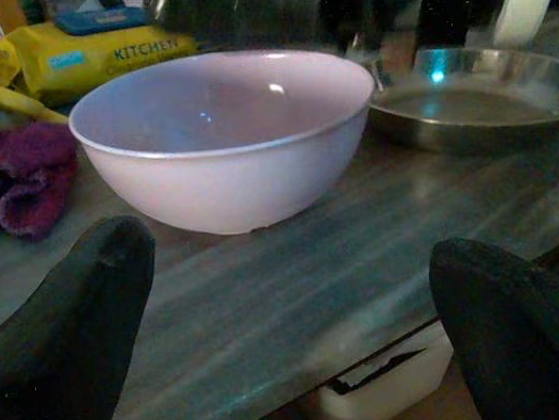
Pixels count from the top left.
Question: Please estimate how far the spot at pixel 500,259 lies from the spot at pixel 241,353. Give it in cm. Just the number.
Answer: 10.4

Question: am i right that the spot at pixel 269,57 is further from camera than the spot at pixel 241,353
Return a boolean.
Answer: true

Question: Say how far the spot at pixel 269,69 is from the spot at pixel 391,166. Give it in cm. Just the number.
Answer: 9.3

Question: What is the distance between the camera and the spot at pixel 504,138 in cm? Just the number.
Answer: 23.6

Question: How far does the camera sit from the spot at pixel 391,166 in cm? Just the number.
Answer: 26.1

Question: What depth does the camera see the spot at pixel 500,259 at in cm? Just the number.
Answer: 8.4

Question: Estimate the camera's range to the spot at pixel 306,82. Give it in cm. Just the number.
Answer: 24.7

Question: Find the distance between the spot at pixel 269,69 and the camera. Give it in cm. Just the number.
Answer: 25.9

